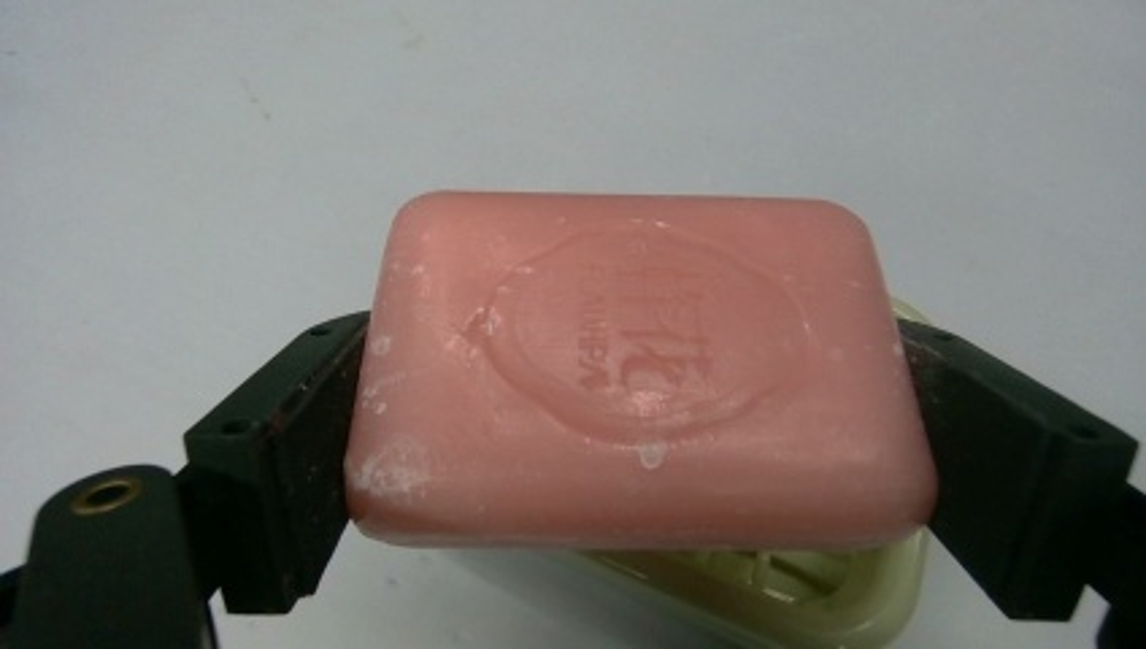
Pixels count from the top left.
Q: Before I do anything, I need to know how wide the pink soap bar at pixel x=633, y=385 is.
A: Around 4.8 centimetres.
